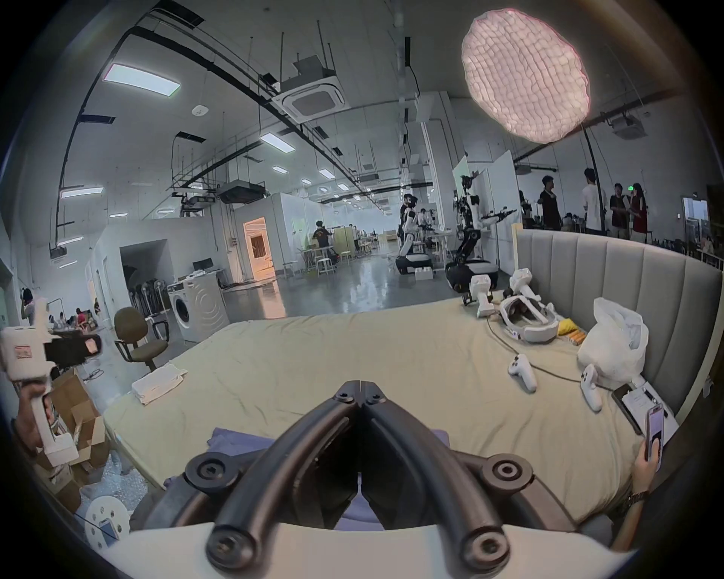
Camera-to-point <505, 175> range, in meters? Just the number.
2.17
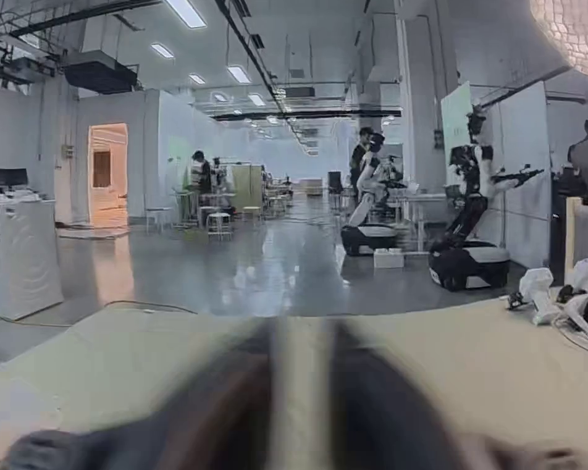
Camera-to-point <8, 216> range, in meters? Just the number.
1.88
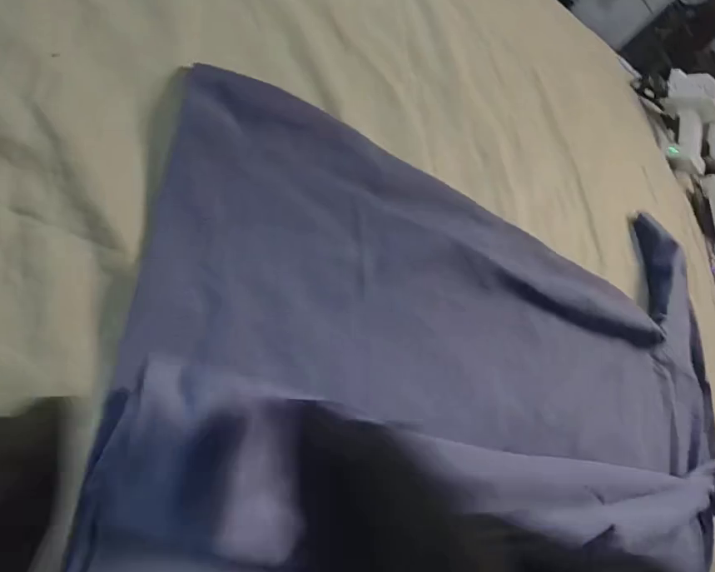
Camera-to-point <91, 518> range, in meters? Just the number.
0.10
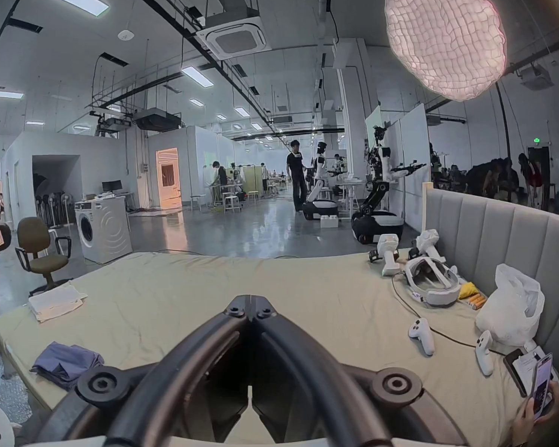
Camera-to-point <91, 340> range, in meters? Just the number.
0.44
